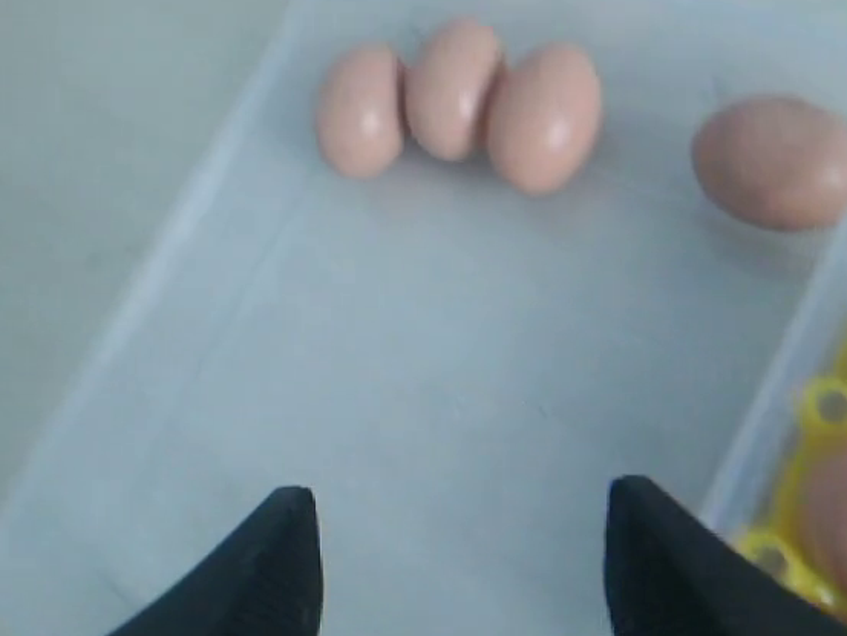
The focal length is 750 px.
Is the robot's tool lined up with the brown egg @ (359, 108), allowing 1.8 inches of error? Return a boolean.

false

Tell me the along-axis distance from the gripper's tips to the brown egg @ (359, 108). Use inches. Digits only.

9.1

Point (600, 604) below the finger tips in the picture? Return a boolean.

true

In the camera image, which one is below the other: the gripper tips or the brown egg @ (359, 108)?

the gripper tips

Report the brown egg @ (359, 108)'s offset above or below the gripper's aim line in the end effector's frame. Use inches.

1.9 up

